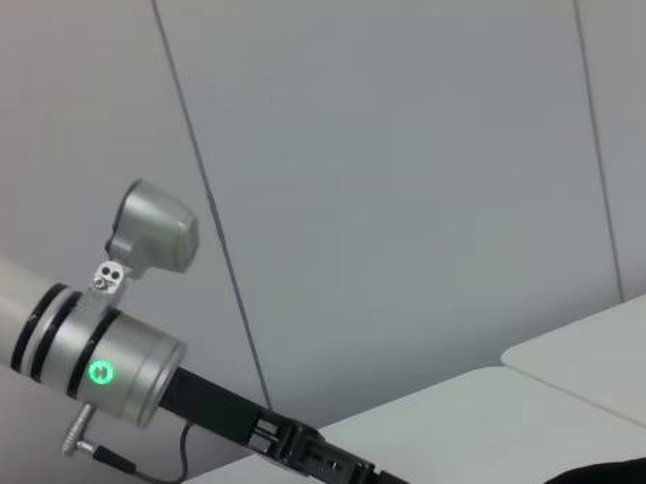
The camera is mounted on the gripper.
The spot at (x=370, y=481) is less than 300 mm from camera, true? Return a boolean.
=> False
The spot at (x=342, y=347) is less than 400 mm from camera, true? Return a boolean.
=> False
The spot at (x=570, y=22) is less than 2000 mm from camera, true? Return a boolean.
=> True
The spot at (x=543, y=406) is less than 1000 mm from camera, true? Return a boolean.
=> True
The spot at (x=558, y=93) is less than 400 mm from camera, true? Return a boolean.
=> False
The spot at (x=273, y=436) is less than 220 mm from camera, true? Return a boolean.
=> False
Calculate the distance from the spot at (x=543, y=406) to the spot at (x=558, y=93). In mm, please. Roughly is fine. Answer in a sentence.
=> Between the spot at (x=543, y=406) and the spot at (x=558, y=93), the distance is 326 mm.
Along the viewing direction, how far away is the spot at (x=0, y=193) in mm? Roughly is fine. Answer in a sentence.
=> Along the camera's viewing axis, the spot at (x=0, y=193) is 720 mm out.
